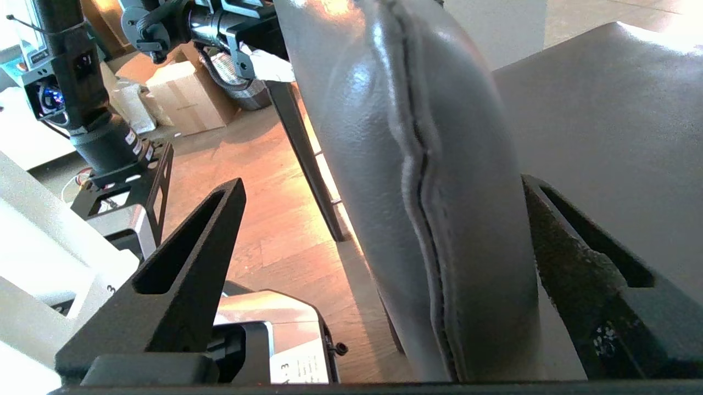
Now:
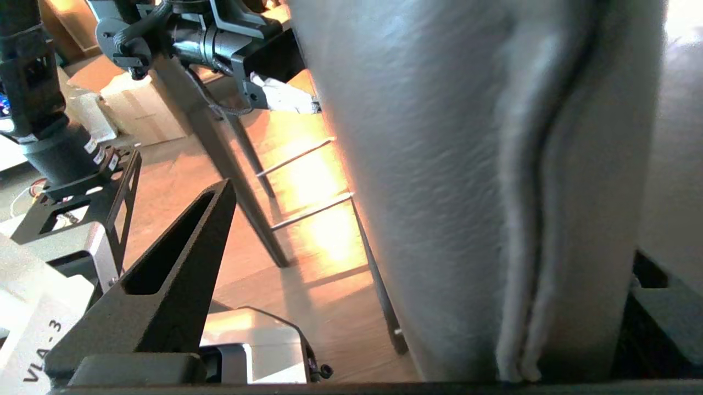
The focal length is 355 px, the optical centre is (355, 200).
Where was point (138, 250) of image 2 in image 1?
hidden
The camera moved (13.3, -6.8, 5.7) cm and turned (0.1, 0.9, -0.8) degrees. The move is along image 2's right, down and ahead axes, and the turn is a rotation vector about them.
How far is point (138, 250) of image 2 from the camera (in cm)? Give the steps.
Match in image 1: hidden, so can't triangulate
Estimated depth ≈ 119.7 cm
